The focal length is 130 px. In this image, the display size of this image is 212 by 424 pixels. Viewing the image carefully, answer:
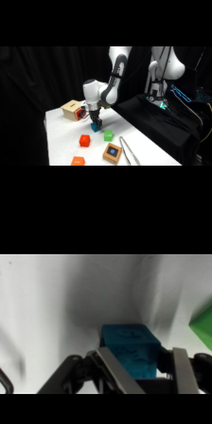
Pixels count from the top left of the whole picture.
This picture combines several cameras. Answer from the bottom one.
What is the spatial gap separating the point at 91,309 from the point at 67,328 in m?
0.039

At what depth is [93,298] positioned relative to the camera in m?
0.162

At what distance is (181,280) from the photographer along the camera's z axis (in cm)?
16.8

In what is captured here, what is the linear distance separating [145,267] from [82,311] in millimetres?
89

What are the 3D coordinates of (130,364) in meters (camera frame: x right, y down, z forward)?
(0.024, 0.047, 0.133)

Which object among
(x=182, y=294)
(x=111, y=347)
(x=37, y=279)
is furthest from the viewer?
(x=182, y=294)

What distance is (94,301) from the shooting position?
0.536ft

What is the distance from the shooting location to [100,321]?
170 millimetres

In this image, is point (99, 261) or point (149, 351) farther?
point (99, 261)

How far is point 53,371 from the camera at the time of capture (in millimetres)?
181

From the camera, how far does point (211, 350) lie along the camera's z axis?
19.0 cm

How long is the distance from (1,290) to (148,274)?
0.557 feet

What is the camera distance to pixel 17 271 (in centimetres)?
14.8

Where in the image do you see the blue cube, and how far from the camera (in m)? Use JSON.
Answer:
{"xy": [131, 351], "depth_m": 0.130}

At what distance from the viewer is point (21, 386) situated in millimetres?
182

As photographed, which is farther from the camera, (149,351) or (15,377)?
(15,377)

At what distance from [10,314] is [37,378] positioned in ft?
0.314

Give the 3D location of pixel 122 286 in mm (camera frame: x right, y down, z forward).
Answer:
(20, -37, 163)
